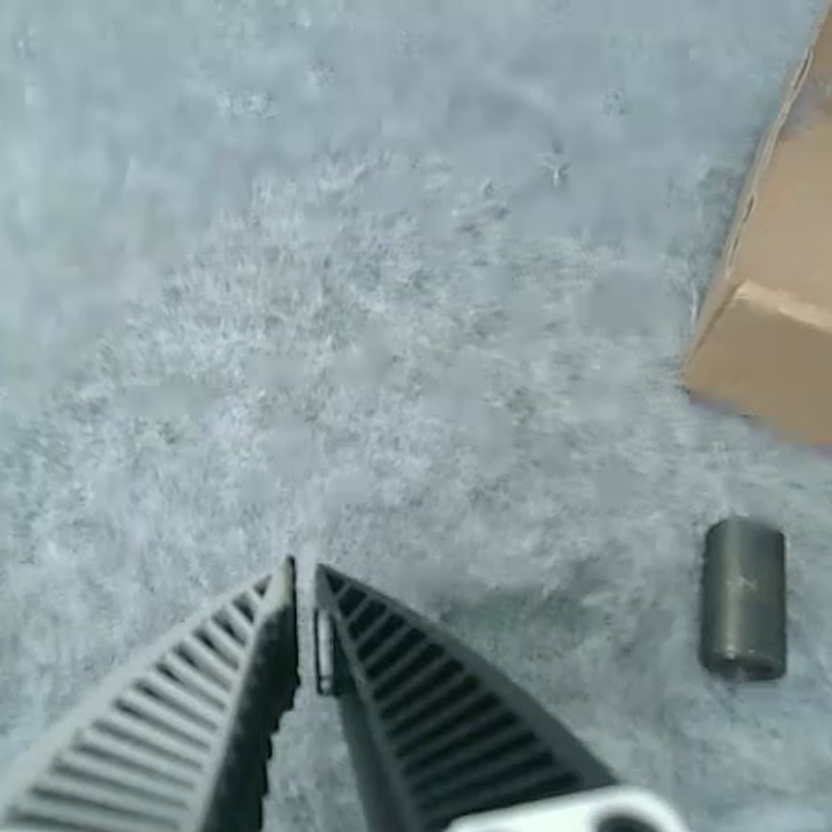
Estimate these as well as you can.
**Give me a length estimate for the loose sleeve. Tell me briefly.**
Lengthwise, the loose sleeve comes in at around 3.7 cm.

